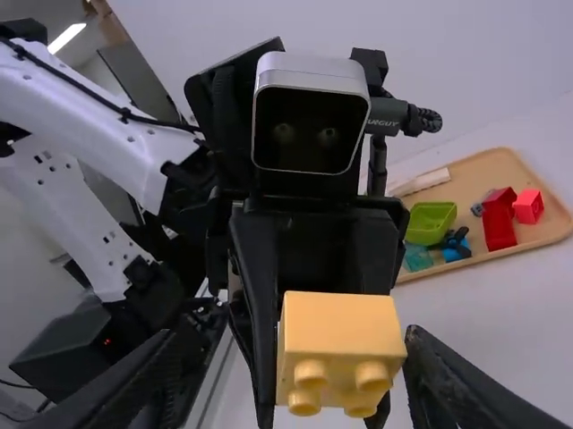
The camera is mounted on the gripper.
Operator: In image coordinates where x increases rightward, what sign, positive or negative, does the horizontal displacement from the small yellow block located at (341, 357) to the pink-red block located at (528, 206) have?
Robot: positive
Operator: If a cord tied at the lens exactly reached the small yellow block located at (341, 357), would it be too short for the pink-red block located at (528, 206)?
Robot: yes
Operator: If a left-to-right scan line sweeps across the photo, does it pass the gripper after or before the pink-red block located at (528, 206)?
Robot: before
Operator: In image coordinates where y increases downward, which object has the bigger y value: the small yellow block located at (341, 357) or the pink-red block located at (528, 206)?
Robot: the small yellow block
